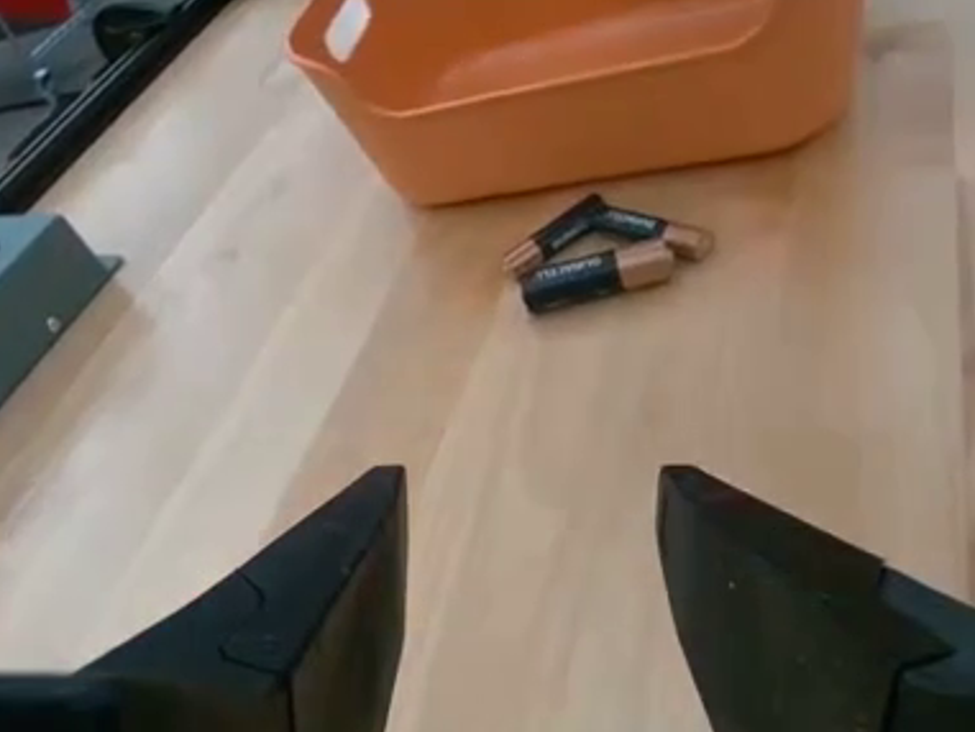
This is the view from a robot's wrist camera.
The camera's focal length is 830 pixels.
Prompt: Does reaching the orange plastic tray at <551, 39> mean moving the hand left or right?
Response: Right.

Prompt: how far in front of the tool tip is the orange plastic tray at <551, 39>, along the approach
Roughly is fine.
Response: Approximately 32 cm.

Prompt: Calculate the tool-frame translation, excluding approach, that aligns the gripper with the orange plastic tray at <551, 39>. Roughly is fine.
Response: Right: 3 cm, up: 7 cm.

